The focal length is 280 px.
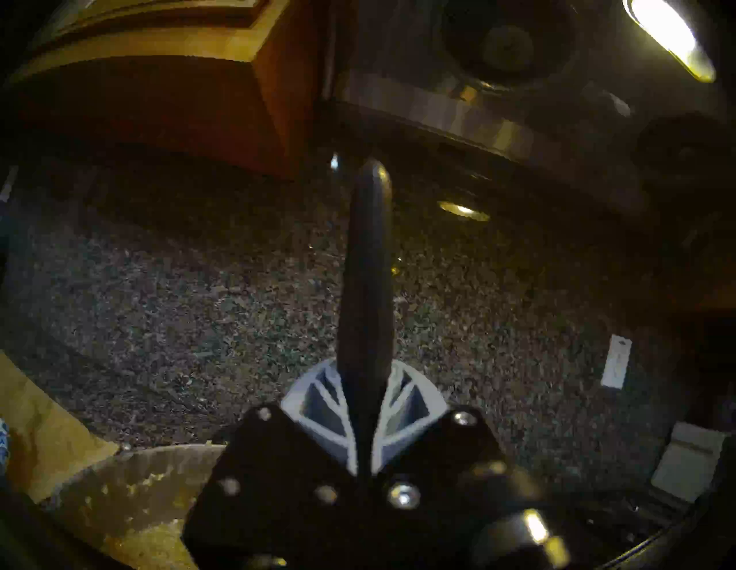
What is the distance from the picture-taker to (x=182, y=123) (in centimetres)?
38.7

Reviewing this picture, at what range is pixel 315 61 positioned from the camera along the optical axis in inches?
15.74

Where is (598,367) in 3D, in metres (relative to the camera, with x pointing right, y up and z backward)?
(0.498, -0.179, -0.518)

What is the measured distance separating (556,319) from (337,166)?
525 millimetres

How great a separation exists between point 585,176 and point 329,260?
0.526 m

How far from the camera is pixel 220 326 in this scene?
19.14 inches

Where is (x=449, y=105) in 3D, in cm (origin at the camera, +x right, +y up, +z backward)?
(15.3, 31.3, -46.1)

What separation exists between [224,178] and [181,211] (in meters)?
0.104

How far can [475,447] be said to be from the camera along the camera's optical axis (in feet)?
0.211

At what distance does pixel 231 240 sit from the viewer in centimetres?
50.0

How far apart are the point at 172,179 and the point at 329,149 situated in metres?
0.314

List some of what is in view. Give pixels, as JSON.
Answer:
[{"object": "dark utensil handle", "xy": [366, 270]}]

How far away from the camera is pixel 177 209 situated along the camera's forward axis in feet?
1.635

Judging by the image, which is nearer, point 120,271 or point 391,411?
point 391,411

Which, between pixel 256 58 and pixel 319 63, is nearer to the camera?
pixel 256 58

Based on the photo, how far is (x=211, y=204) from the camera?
503 millimetres

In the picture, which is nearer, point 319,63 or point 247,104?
point 247,104

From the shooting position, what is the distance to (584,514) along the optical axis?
34.5cm
